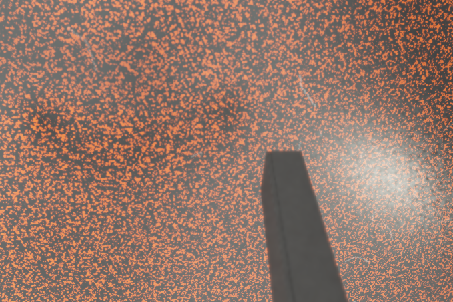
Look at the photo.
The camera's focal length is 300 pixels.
Check whether the end effector's approach axis comes within 4 cm of the spot at (399, 10).
A) No
B) Yes
A
Robot, is the spot at (433, 192) under 9.6 cm from your finger tips?
A) Yes
B) No
B
Determine the left-right offset of the spot at (243, 9) from the fingertips.
A) 4.0 cm to the left
B) 4.0 cm to the right
B
how far do the fingers have to go forward to get to the spot at (399, 10)
A) 4.1 cm
B) 2.6 cm
C) 10.6 cm
D) 6.6 cm
D
how far ahead along the gripper direction is the spot at (243, 9)
A) 5.8 cm
B) 8.1 cm
A
